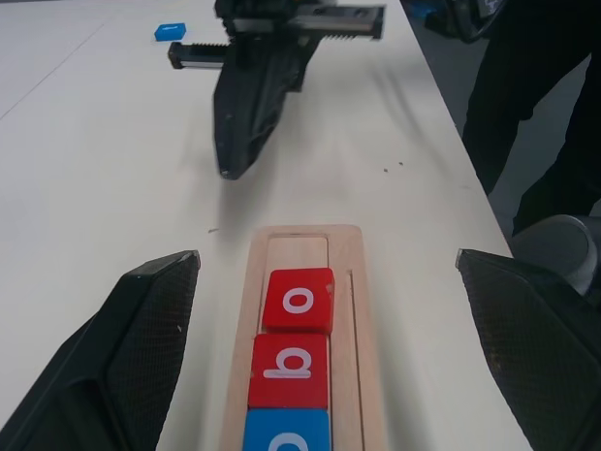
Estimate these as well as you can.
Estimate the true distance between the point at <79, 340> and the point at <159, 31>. It comes to 48.6 cm.
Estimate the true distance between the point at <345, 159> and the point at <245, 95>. It comes to 11.4 cm.
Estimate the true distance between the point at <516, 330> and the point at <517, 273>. It comes to 1.1 cm.
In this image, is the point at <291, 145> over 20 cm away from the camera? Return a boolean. True
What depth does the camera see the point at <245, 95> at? It's about 17.4 cm away.
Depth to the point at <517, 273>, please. Depth: 7.8 cm.
